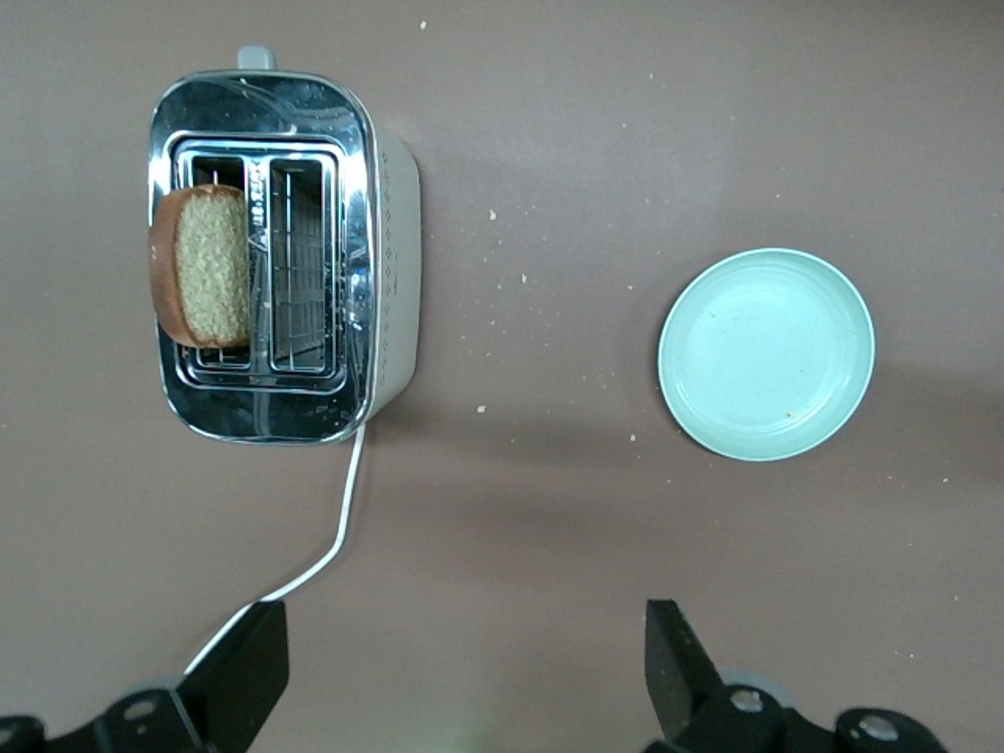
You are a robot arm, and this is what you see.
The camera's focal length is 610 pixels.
In real life, the one that is shorter in length out of the mint-green plate seen at (769,336) and the bread slice seen at (200,283) is the bread slice.
In image terms, the vertical direction the mint-green plate seen at (769,336) must move to reach the toaster seen at (330,181) is up.
The side of the image the mint-green plate seen at (769,336) must move toward to reach the bread slice seen at (200,283) is the left.
